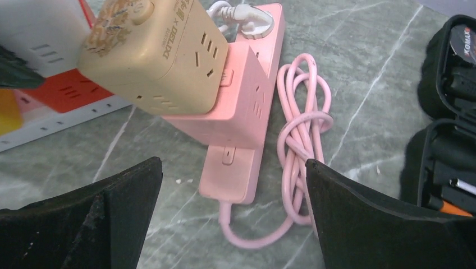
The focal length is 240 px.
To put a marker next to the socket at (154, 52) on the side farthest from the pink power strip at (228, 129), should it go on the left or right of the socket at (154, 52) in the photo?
left
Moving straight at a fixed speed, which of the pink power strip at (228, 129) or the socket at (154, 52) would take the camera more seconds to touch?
the pink power strip
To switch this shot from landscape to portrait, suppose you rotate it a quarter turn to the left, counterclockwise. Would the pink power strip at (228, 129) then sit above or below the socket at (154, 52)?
above
